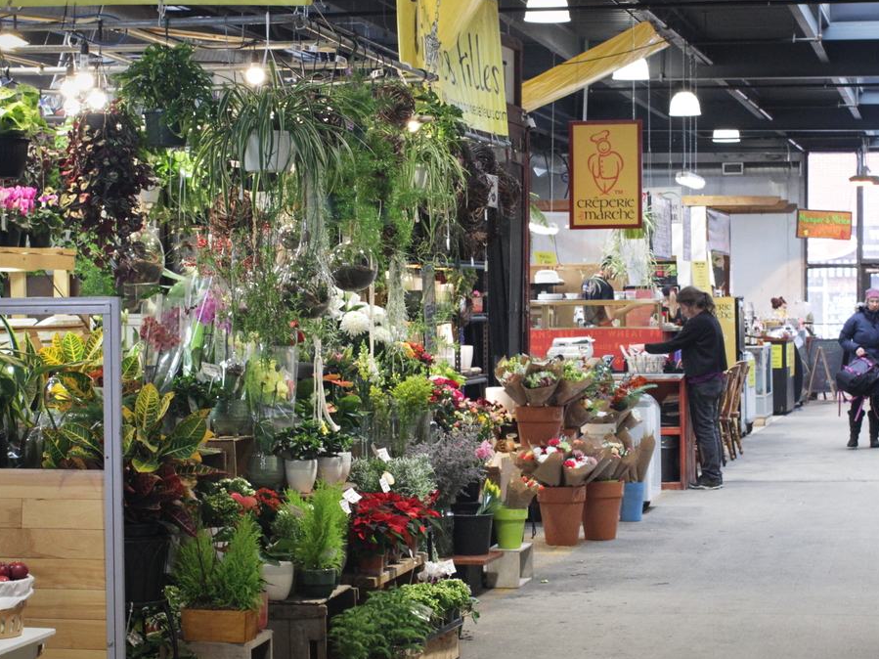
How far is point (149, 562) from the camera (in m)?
4.262
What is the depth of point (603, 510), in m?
8.695
